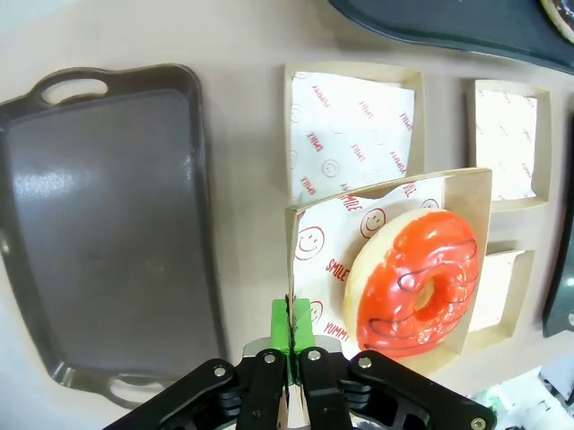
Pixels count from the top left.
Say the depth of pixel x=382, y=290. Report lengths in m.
The depth is 0.147 m.
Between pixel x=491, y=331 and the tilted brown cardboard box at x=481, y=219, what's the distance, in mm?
approx 337 mm
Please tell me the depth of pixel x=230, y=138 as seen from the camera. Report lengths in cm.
Approximately 30.2 cm.
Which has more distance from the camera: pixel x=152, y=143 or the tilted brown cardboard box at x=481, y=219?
It would be pixel x=152, y=143.
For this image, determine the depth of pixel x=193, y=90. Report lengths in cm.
The depth is 27.5 cm.
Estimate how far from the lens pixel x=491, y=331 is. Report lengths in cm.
It's roughly 39.3 cm from the lens.
